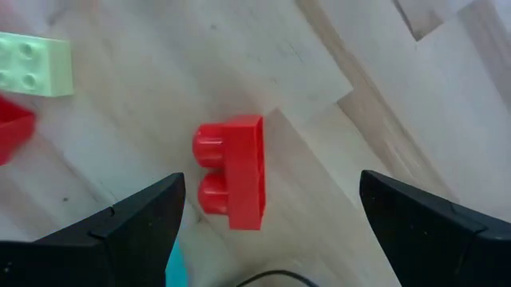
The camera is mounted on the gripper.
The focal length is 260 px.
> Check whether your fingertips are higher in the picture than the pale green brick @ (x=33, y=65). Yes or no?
No.
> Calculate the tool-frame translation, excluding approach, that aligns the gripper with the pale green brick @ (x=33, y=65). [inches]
Left 5.2 in and up 1.8 in.
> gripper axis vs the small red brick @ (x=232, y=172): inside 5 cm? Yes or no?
Yes.
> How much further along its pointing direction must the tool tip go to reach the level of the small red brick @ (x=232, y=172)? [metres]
Around 0.032 m.
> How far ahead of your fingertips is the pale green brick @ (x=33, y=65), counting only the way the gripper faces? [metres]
Around 0.050 m.
